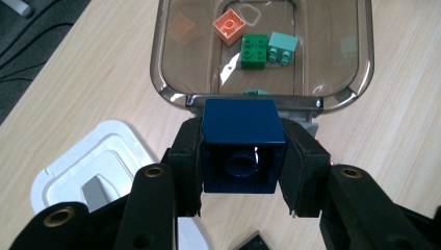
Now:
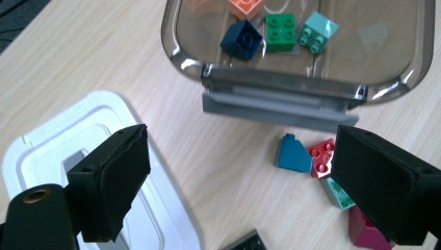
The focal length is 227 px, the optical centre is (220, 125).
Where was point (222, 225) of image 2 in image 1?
[227, 230]
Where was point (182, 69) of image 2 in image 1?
[170, 100]
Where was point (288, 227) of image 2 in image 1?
[288, 226]
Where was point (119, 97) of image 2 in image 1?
[124, 124]
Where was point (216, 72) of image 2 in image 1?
[198, 100]
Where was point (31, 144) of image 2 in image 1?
[53, 174]
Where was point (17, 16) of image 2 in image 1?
[28, 55]
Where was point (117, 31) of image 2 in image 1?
[117, 65]
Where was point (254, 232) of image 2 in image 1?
[256, 233]
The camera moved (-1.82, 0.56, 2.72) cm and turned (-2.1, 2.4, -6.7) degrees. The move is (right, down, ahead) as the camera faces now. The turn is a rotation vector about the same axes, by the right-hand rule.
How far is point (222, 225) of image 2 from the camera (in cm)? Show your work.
In image 1: (227, 230)
Lens distortion: small
Corrected for the turn = (227, 230) rotated by (2.1, -2.4, 6.7) degrees = (206, 220)
Disparity in x = 206 - 222 = -16 px
Pixels from centre = 206 - 220 = -14 px
Depth = (focal length * move right - pixels from centre * move ahead) / disparity = (227 * (-1.82) - (-14) * 2.72) / (-16) = (-413.14 - (-38.08)) / (-16) = -375.06 / (-16) = 23.4 cm
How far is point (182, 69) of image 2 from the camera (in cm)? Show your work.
In image 1: (170, 100)
Lens distortion: small
Corrected for the turn = (170, 100) rotated by (2.1, -2.4, 6.7) degrees = (163, 85)
Disparity in x = 163 - 182 = -19 px
Pixels from centre = 163 - 220 = -57 px
Depth = (focal length * move right - pixels from centre * move ahead) / disparity = (227 * (-1.82) - (-57) * 2.72) / (-19) = (-413.14 - (-155.04)) / (-19) = -258.1 / (-19) = 13.6 cm
